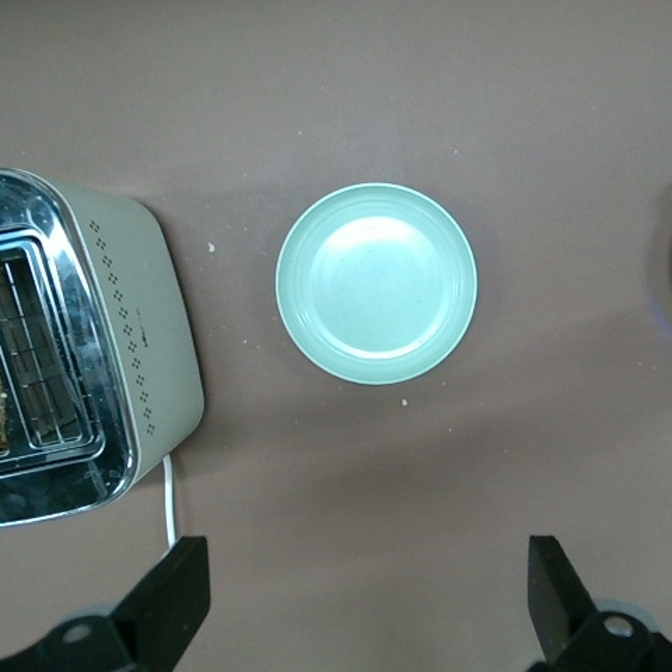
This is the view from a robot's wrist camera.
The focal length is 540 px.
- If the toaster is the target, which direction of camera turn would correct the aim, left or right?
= left
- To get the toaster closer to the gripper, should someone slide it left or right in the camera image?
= right
